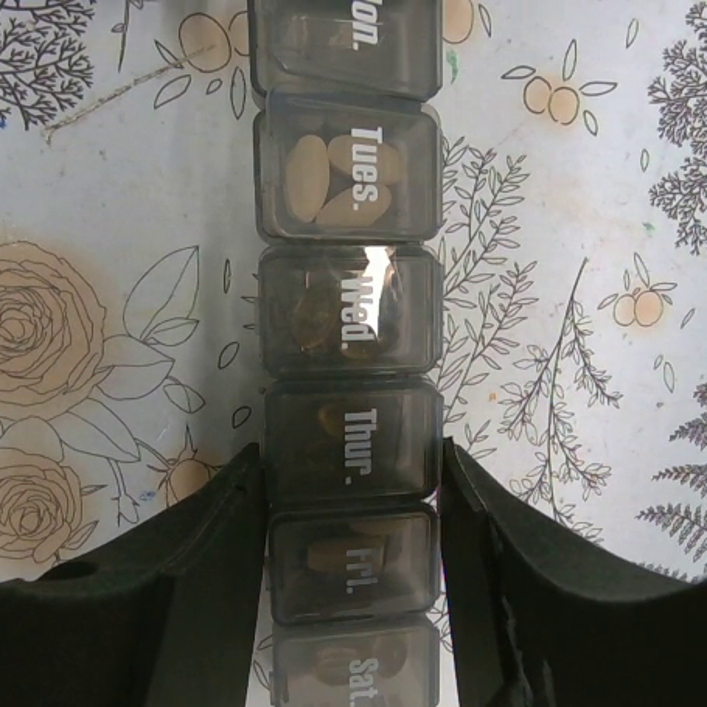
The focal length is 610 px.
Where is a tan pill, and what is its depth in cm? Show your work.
Location: (306, 170)
Endpoints: (306, 135), (306, 221)
Size in pixels = 221 - 135 = 86 px
True size ≈ 1.7 cm
Distance = focal length · true size / size in pixels = 610 · 1.7 / 86 = 12.1 cm
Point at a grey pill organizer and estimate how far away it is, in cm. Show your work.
Location: (345, 70)
Endpoints: (265, 369), (432, 367)
Size in pixels = √((432 - 265)² + (369 - 367)²) = 167 px
True size ≈ 3.6 cm
Distance = focal length · true size / size in pixels = 610 · 3.6 / 167 = 13.1 cm
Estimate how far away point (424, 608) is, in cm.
14.3
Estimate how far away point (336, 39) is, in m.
0.119
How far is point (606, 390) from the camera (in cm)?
17.4
